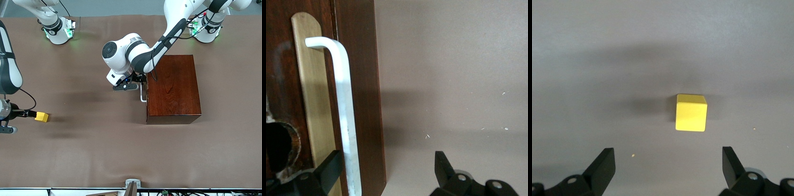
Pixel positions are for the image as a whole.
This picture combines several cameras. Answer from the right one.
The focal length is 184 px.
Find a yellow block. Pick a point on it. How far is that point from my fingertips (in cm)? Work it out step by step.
Where the fingertips would meet: pixel (668, 150), depth ≈ 16.4 cm
Yellow block: pixel (691, 113), depth ≈ 30.4 cm
Ahead = object depth − fingertip depth = 30.4 − 16.4 = 14.0 cm
Right of the fingertips ≈ 2.9 cm
Down from the fingertips ≈ -1.1 cm
Straight-line distance = √(ahead² + right² + down²) = √(14.0² + 2.9² + (-1.1)²) = 14.3 cm
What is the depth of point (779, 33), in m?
0.315
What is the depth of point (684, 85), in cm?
33.9
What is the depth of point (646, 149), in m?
0.370
